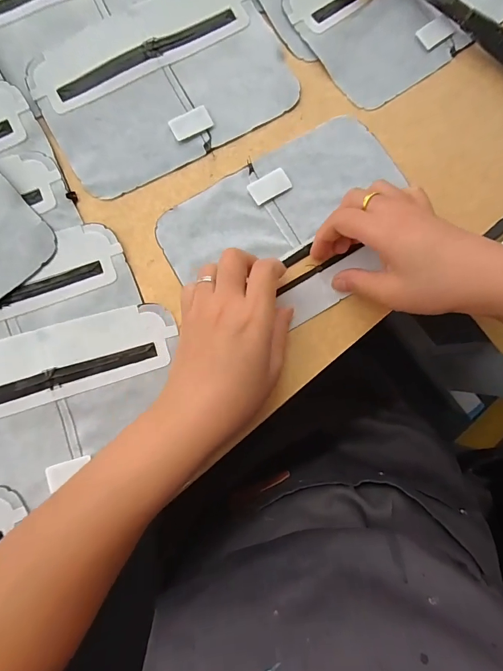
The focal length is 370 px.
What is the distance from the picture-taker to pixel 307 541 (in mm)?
270

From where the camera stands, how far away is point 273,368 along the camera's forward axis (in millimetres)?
243

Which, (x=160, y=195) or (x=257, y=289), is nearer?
(x=257, y=289)

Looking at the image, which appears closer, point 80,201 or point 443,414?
point 80,201

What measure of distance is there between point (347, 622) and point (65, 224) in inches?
12.38

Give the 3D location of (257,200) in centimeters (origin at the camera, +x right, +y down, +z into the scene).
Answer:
(0.5, -10.7, 28.6)

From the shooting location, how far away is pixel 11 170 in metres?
0.28

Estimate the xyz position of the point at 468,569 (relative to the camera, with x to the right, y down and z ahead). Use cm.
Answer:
(20.0, 21.5, 33.8)

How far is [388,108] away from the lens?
0.30 m

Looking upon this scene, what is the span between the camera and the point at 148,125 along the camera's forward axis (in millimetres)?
289

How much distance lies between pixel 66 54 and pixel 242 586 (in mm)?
412

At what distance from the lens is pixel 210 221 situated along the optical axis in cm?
28.8

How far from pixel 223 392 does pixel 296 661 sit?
0.13 metres

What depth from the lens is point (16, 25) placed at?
11.18 inches

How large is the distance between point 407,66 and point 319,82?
76 mm

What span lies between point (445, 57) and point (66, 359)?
0.40 metres

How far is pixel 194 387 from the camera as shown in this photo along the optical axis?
219mm

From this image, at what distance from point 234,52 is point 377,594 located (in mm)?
401

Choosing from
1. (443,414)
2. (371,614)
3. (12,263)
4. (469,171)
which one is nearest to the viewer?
(371,614)

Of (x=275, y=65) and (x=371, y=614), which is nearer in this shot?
(x=371, y=614)

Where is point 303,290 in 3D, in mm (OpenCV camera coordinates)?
(42, -36, 288)

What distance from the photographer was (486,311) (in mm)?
213

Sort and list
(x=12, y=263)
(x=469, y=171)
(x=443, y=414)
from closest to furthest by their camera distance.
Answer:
(x=12, y=263)
(x=469, y=171)
(x=443, y=414)
